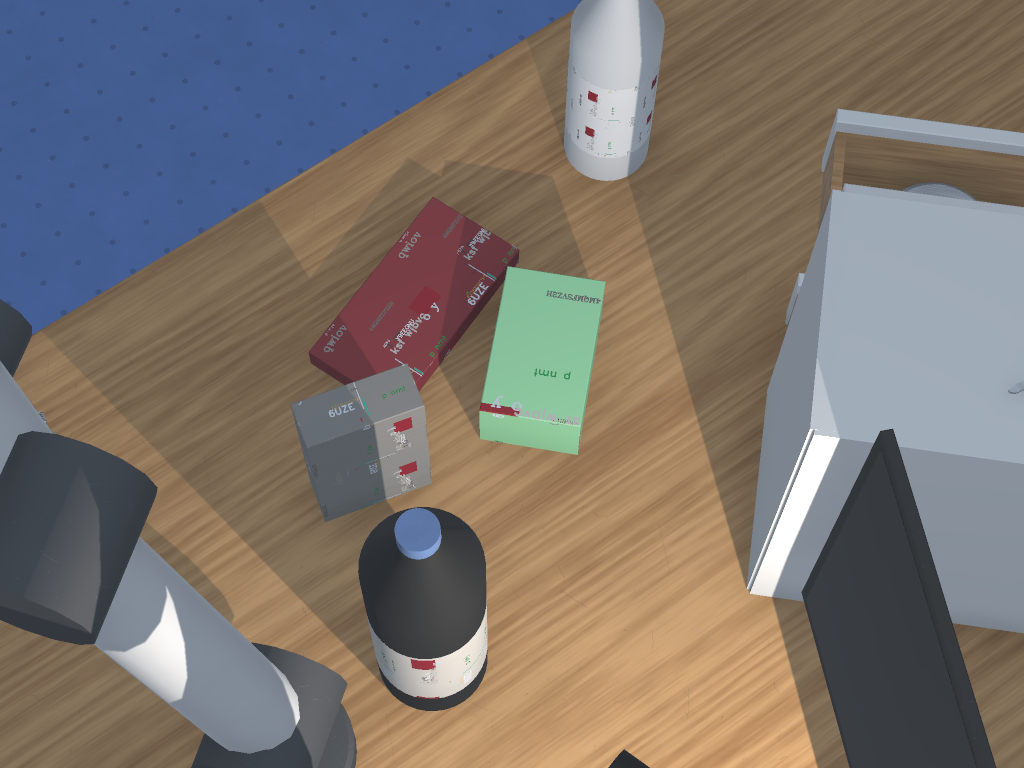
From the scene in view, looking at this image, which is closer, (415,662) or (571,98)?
(415,662)

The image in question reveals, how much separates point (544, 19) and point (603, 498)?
3.957ft

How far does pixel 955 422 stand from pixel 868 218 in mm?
156

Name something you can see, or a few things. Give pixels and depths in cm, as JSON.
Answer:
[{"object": "bottle", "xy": [426, 606], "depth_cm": 128.5}]

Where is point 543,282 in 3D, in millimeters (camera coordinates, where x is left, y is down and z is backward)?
(-26, -85, -1592)

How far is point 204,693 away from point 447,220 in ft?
1.815

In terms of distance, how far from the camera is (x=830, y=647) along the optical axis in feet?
4.482

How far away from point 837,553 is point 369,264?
554 millimetres

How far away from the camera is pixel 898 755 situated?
1.230 meters

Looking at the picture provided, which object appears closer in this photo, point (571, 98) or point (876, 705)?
point (876, 705)

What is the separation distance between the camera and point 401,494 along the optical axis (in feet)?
5.192

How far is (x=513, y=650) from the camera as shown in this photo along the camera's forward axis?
153.1 centimetres

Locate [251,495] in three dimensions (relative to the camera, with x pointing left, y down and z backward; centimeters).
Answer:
(21.6, 9.2, -158.2)

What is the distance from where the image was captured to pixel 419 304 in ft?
5.333

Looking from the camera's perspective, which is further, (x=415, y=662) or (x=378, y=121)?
(x=378, y=121)

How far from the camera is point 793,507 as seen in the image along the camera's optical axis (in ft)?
4.458

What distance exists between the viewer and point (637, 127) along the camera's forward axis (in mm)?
1633

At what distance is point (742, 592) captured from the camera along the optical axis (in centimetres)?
155.2
